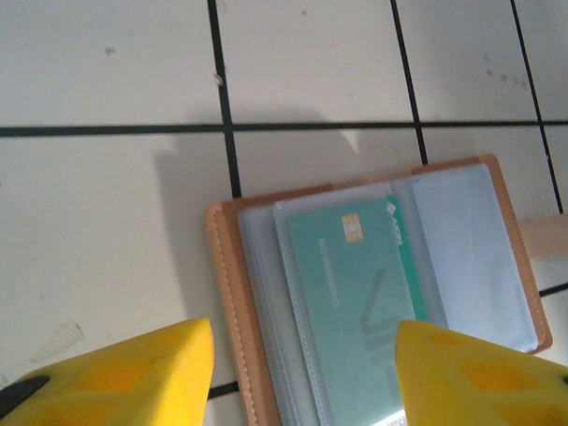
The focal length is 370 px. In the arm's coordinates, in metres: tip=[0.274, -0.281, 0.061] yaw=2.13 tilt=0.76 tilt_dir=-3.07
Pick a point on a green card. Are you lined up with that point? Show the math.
Green card: pixel (360, 304)
Going straight down, the gripper lands at: (248, 318)
Error right in the picture ≈ 0.046 m
Error up in the picture ≈ 0.004 m
Picture right, in the arm's axes = (cos(yaw), sin(yaw)) = (cos(2.13), sin(2.13)) = (-0.531, 0.848)
Picture up, in the arm's axes = (-sin(yaw), cos(yaw)) = (-0.848, -0.531)
Move = error right × picture right + error up × picture up = 0.046 × (-0.531, 0.848) + 0.004 × (-0.848, -0.531) = (-0.028, 0.037) m
Goal = tip + move = (0.274, -0.281) + (-0.028, 0.037) = (0.246, -0.244) m
Distance to move = √((-0.028)² + 0.037²) = 0.046 m
Lined up (within 0.02 m)? 0.046 ≥ 0.02, so no
